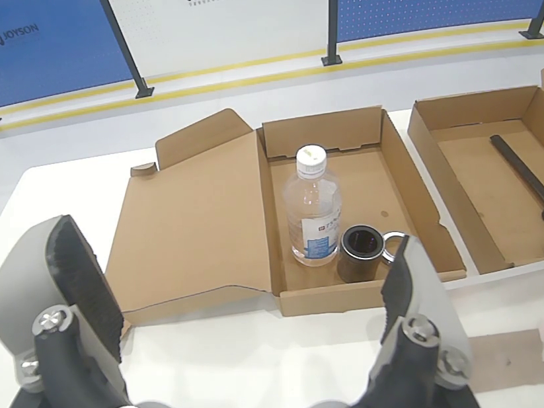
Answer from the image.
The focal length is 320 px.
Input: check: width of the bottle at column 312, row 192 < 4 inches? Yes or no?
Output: Yes.
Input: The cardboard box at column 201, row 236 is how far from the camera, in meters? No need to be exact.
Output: 0.46
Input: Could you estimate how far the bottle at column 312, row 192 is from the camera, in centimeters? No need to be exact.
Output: 34
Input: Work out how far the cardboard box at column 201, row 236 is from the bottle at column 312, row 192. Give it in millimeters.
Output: 189
